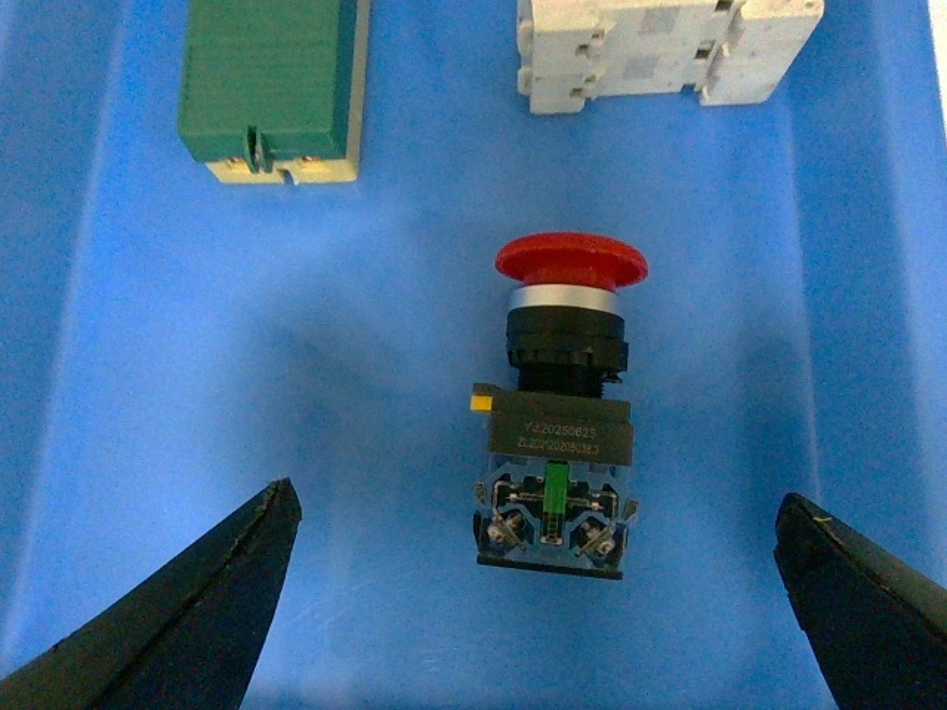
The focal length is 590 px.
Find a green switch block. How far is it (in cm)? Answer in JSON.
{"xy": [274, 89], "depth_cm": 15.6}
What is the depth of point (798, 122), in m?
0.173
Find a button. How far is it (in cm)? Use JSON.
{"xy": [563, 400], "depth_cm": 13.1}
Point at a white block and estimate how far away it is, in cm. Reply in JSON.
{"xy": [666, 52], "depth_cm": 16.0}
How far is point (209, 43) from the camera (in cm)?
15.9
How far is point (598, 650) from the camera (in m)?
0.150
